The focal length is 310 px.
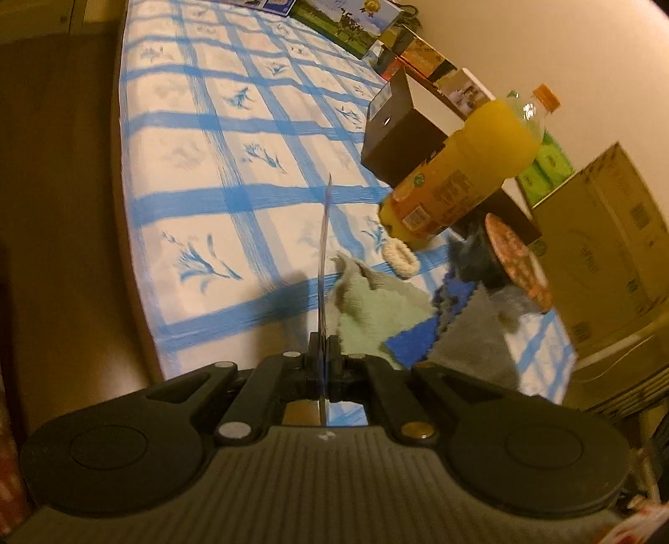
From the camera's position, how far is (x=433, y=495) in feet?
0.131

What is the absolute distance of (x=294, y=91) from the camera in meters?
0.456

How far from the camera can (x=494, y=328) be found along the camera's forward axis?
1.083 feet

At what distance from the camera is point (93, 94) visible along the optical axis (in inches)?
30.37

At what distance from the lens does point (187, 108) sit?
12.14 inches

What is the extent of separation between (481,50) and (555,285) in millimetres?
1153

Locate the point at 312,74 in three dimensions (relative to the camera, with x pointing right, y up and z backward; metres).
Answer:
(-0.028, 0.372, -0.529)

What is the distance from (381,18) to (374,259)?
0.752 metres

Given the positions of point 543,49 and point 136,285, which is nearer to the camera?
point 136,285

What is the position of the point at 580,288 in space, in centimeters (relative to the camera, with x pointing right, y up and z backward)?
(65.4, -6.0, -60.1)

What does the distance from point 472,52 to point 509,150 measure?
1324 mm

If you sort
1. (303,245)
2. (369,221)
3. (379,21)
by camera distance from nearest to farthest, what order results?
(303,245) < (369,221) < (379,21)

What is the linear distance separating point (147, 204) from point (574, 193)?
859 millimetres

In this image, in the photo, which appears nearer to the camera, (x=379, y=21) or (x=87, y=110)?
(x=379, y=21)

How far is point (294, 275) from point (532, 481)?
0.257 metres

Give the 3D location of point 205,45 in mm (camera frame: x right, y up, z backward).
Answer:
(-202, 366, -398)

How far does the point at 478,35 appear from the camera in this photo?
1057 millimetres

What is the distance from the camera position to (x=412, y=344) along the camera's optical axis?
0.275 metres

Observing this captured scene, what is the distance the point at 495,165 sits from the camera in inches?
11.51

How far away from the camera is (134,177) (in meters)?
0.239

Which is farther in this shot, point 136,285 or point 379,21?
point 379,21

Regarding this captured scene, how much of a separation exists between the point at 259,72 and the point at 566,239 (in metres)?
0.789

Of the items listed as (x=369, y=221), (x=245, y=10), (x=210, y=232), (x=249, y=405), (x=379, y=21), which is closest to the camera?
(x=249, y=405)
